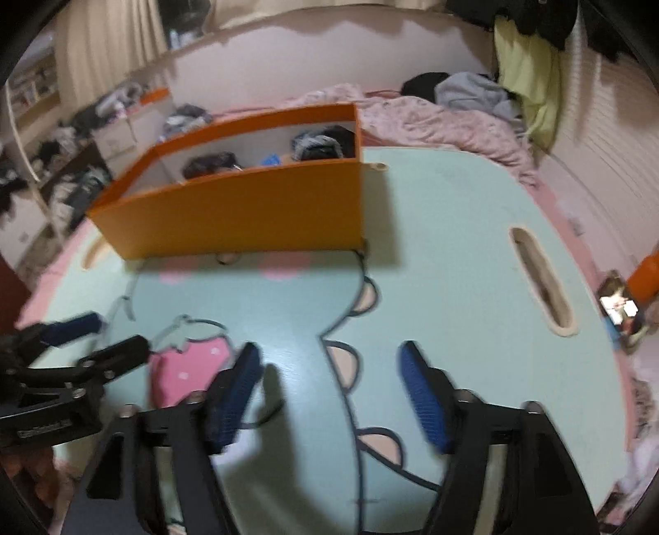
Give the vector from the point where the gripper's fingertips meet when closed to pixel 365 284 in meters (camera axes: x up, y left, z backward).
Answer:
(0.035, -0.023, -0.038)

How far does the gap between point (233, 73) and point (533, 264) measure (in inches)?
66.69

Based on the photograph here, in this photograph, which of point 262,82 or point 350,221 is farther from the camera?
point 262,82

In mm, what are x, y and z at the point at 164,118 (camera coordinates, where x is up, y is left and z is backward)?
(1072, 1081, -1154)

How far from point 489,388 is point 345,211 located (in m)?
0.138

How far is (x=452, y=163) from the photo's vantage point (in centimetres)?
24.4

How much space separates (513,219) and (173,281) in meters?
0.311

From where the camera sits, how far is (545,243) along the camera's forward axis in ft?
0.558

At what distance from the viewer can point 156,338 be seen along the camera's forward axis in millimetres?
159

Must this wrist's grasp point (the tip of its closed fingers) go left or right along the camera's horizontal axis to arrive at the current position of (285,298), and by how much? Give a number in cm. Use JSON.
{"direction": "left", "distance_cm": 3.0}

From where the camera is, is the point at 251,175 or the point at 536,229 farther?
the point at 536,229

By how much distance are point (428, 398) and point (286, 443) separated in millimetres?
79

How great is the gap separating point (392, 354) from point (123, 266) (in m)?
0.275

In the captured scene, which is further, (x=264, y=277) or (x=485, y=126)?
(x=485, y=126)

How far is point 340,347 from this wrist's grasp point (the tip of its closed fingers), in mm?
15

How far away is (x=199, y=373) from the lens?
14.1cm

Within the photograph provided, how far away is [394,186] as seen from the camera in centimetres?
22.6

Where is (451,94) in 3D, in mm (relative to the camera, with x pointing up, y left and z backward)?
(819, -536, -796)

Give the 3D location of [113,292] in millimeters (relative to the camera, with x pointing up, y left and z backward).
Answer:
(-11, 219, -191)

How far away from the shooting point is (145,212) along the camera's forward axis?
0.155m

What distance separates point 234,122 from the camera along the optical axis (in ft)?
0.703

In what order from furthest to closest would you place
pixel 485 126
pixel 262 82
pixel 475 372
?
1. pixel 262 82
2. pixel 485 126
3. pixel 475 372

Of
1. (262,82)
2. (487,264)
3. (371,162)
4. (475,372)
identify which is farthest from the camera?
(262,82)

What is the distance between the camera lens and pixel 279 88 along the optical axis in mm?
1151

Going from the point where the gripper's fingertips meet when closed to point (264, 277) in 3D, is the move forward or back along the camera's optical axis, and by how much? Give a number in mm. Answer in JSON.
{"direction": "forward", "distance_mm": 52}

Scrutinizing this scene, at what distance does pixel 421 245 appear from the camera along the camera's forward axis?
0.595ft

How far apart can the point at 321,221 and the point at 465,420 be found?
0.137m
